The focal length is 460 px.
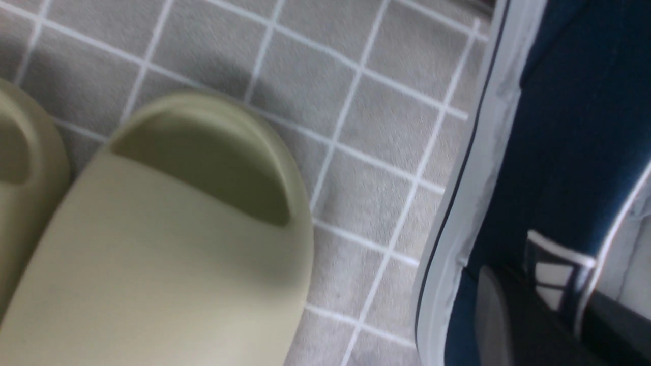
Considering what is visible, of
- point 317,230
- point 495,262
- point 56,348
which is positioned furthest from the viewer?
point 317,230

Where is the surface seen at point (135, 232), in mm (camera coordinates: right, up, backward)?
(-68, -16, -165)

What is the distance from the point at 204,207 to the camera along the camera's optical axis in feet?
0.587

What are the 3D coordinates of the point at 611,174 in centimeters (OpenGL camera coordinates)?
(5.2, 0.2, -8.4)

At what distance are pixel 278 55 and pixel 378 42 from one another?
51 millimetres

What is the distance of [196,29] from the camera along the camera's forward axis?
0.225 meters

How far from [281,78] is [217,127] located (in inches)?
1.75

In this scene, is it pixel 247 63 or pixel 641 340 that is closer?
pixel 641 340

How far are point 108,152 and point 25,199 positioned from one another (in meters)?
0.035

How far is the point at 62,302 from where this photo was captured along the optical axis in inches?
6.14

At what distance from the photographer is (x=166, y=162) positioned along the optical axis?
0.207 meters

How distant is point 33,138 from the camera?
19.4 centimetres

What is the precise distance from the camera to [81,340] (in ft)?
0.504

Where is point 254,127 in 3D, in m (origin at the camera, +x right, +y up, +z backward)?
(-0.032, 0.027, -0.206)

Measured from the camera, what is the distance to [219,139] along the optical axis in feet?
0.686

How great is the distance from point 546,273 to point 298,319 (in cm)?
14.2

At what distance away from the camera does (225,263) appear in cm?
17.6

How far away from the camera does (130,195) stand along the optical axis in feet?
0.562

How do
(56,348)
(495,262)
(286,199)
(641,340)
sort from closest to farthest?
(641,340), (495,262), (56,348), (286,199)

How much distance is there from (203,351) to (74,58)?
5.96 inches

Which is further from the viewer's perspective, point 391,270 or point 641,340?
point 391,270

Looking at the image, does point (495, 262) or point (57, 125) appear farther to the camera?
point (57, 125)

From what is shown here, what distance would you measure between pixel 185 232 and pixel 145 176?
27 mm
